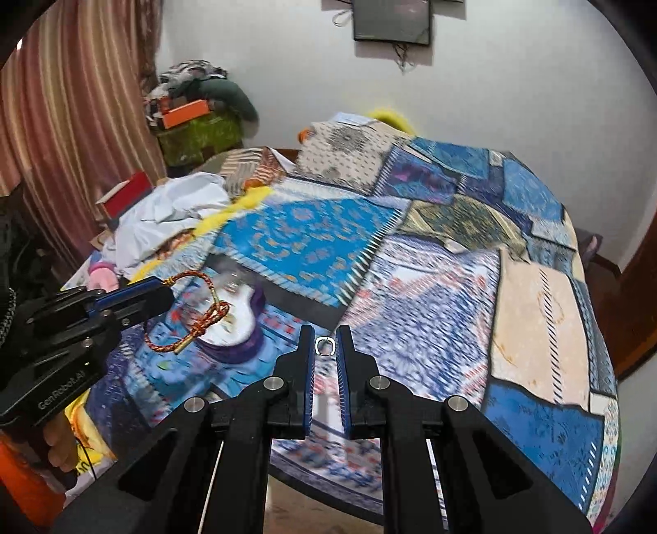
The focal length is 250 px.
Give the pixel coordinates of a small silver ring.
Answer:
(325, 346)

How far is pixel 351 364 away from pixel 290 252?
264 mm

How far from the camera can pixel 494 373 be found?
0.168 meters

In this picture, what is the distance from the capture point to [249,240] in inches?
13.44

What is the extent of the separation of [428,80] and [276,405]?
1.477m

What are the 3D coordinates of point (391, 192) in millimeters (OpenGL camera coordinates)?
(167, 184, -559)

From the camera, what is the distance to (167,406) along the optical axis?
7.48 inches

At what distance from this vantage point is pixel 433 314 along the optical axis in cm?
21.2

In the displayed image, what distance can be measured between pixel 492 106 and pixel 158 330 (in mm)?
1570

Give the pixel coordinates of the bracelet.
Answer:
(205, 316)

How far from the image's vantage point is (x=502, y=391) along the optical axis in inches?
6.08

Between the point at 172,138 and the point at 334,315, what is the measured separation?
165.7 centimetres

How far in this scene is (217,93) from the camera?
116.9 centimetres

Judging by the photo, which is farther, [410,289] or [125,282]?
[125,282]

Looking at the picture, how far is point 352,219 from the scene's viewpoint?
0.403 m

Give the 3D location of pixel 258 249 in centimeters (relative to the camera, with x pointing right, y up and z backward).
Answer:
(-8.3, 3.0, -33.4)

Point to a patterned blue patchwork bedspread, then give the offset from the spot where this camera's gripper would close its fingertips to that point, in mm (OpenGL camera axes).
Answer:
[431,255], offset (144, 58, -179)

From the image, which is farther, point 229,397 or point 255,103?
point 255,103

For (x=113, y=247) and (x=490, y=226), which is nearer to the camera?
(x=490, y=226)

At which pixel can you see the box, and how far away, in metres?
(242,325), 0.241 metres

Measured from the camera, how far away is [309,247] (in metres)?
0.344
